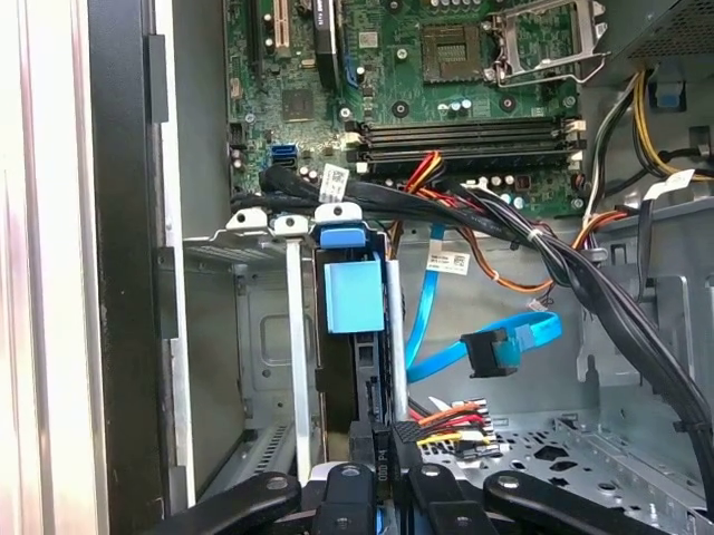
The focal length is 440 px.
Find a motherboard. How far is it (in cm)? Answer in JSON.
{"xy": [360, 86], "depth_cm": 30.9}
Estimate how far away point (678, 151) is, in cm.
31.3
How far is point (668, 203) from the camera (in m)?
0.229
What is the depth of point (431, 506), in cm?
9.5
